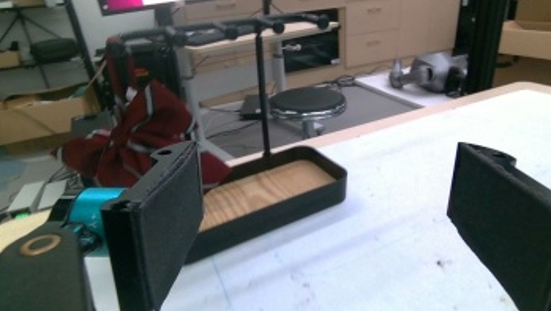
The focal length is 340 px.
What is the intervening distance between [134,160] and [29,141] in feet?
8.038

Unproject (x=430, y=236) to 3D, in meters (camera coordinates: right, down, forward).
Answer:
(0.145, 0.075, 0.316)

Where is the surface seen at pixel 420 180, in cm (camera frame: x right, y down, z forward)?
(17.2, 3.0, 39.7)

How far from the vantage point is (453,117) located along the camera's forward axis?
21.61 inches

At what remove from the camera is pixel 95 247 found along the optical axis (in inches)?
2.92

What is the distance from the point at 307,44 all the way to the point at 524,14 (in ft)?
5.067

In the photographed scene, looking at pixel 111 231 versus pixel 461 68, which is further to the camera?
pixel 461 68

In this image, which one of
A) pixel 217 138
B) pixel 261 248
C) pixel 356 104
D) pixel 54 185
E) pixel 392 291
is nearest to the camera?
pixel 392 291

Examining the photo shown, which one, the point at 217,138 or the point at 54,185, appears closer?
the point at 54,185

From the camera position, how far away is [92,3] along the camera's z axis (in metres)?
2.654

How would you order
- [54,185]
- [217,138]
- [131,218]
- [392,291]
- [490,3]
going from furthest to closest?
[217,138] → [54,185] → [490,3] → [392,291] → [131,218]

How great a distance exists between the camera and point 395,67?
274.6cm

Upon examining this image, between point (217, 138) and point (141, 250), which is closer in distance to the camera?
point (141, 250)

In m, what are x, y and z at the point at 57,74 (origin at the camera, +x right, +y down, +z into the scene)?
(-1.680, -0.625, 2.701)

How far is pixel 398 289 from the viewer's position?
0.268 metres

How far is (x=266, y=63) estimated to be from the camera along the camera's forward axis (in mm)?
2126

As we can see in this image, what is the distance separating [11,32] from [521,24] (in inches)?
138.50

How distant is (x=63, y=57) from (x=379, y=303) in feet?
9.698

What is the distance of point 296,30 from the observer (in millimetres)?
1598

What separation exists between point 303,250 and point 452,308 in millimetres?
127

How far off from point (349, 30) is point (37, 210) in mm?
2536

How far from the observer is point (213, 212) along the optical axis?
1.213ft

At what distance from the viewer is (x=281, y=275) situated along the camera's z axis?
0.963 feet
